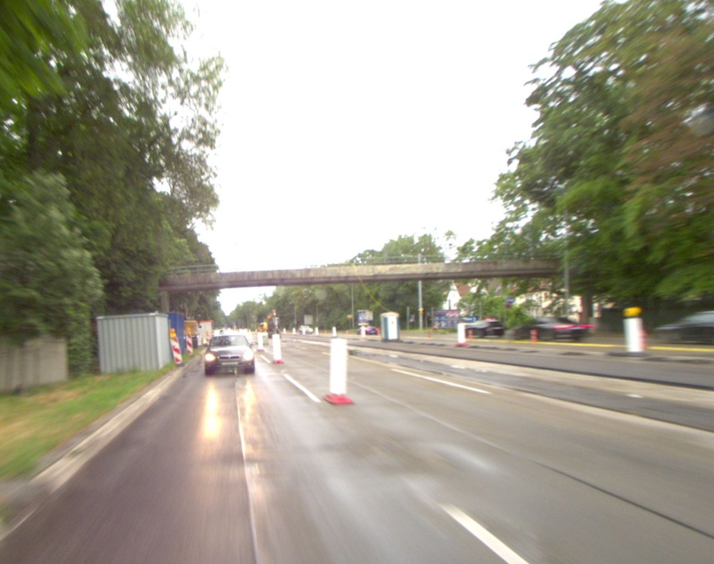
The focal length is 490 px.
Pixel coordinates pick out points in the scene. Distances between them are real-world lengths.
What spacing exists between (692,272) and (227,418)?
30863mm

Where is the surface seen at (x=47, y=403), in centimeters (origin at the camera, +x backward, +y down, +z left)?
(-1010, 283, 736)

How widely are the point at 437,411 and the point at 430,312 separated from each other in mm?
67153

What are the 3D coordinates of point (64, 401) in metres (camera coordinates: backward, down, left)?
(-10.35, 2.84, 7.03)

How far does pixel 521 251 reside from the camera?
50496 mm

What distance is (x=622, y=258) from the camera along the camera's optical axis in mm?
34725

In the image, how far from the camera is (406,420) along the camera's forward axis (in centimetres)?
945

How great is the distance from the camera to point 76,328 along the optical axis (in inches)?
510

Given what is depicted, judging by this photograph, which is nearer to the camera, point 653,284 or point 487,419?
point 487,419

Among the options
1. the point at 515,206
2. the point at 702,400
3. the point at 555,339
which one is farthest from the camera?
the point at 515,206

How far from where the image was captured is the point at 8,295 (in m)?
9.50

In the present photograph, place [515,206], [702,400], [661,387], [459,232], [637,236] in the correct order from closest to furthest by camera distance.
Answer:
[702,400]
[661,387]
[637,236]
[515,206]
[459,232]

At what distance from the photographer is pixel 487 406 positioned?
1102cm

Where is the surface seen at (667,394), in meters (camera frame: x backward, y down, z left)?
(-12.27, 2.47, -6.25)

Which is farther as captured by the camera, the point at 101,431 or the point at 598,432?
the point at 598,432

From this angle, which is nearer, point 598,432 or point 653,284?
point 598,432

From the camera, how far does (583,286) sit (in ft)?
147

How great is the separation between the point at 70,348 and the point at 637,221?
2989cm

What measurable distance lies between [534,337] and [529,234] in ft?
73.0

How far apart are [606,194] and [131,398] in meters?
32.6

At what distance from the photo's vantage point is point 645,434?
855 cm

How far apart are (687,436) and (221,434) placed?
693cm

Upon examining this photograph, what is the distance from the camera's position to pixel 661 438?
330 inches
